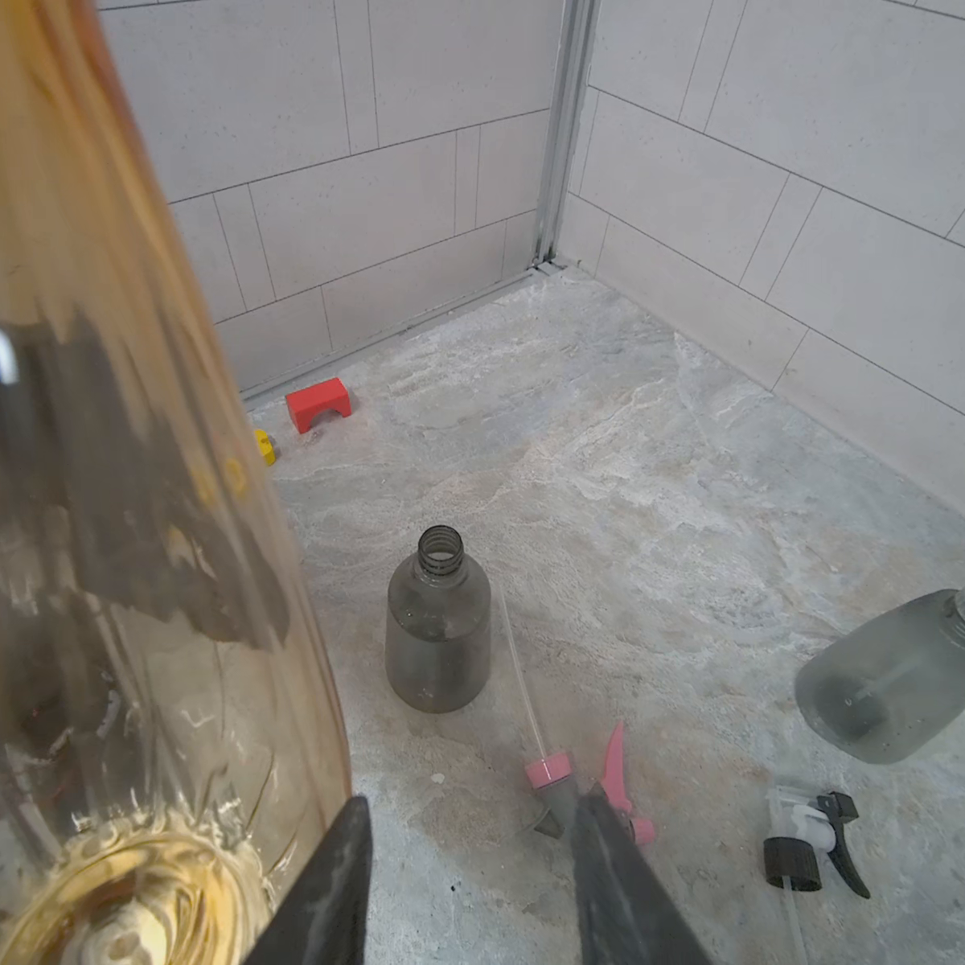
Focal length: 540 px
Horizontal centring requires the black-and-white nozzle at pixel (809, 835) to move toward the left.
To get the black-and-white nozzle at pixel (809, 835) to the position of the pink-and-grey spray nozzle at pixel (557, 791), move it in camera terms 0.18m to the left, 0.03m up and 0.00m back.
